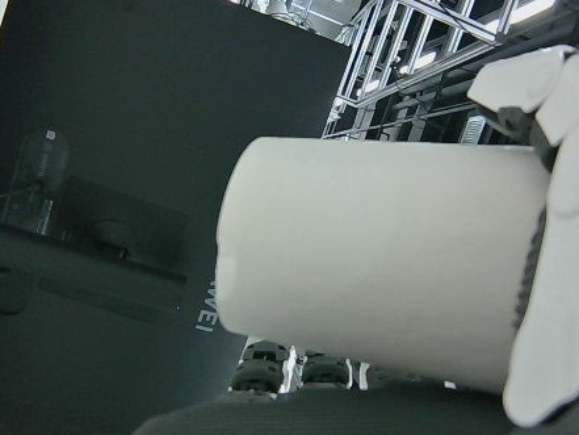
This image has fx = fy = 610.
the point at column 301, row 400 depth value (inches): 4.1
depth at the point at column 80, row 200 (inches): 24.0
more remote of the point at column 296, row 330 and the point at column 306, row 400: point at column 296, row 330
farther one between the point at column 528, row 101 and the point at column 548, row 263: point at column 528, row 101
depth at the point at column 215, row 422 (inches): 3.8
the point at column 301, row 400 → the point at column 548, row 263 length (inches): 1.8
